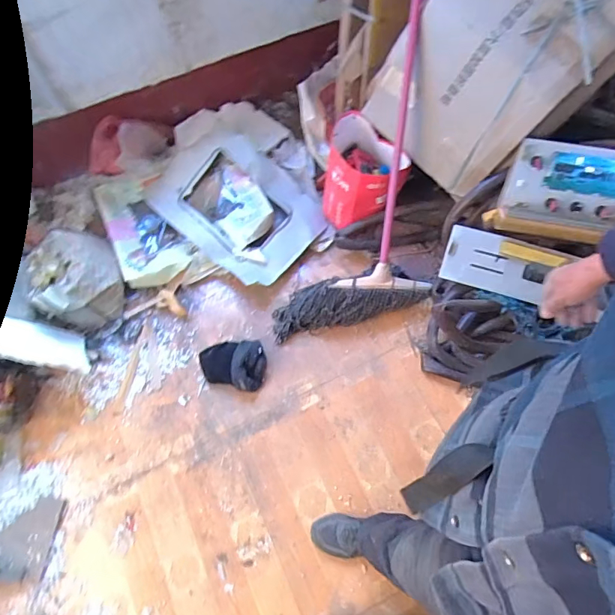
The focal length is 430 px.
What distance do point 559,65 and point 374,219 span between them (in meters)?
0.672

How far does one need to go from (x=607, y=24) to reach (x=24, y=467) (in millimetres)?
1953

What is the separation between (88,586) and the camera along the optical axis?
47.13 inches

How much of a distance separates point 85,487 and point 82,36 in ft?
4.481

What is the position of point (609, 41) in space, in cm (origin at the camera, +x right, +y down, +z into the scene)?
(72.5, -63.8, 103.4)

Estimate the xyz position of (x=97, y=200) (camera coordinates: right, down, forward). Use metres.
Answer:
(-0.777, -0.394, 1.589)

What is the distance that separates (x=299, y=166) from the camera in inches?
65.81

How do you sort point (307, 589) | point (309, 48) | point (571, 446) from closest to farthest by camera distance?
point (571, 446)
point (307, 589)
point (309, 48)

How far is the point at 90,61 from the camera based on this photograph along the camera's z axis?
4.592 feet

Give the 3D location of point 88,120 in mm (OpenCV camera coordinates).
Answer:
(-756, -647, 1488)

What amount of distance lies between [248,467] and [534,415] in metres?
1.147

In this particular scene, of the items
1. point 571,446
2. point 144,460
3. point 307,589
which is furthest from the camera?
point 144,460

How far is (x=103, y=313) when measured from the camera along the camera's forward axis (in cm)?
144.2

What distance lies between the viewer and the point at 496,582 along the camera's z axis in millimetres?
320

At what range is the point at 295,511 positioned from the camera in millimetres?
1279

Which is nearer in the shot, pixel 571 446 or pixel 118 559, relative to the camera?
pixel 571 446

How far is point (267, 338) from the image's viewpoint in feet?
4.867

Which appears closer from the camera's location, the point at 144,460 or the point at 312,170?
the point at 144,460

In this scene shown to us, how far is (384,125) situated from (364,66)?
0.190m

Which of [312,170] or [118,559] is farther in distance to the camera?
[312,170]

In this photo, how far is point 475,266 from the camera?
1.363 metres

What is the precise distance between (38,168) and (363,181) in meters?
1.221

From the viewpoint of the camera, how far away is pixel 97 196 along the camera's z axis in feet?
5.259
